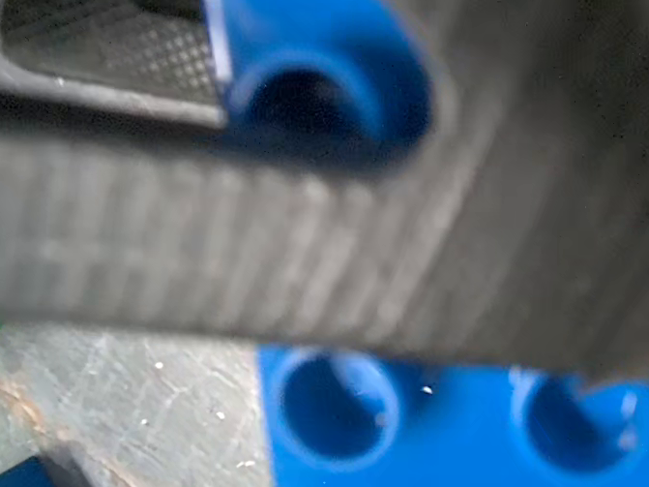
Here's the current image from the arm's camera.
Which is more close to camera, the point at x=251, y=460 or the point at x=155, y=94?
the point at x=155, y=94
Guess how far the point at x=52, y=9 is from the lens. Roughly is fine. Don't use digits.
ninety-three millimetres
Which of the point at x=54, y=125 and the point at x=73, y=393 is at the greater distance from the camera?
the point at x=73, y=393
